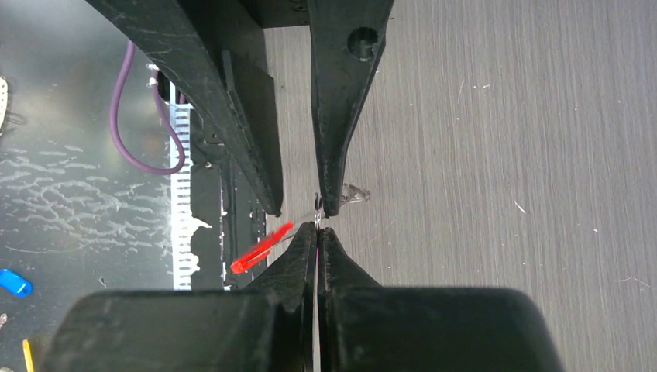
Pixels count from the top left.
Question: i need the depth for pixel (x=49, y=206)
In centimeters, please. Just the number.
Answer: 44.7

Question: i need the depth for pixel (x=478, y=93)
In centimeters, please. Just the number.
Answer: 49.7

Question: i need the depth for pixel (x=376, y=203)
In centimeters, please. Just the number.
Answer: 48.0

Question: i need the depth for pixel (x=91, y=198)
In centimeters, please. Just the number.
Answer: 45.2

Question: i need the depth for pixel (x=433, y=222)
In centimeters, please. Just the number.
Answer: 48.5

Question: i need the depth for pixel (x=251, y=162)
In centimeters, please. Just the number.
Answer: 11.7

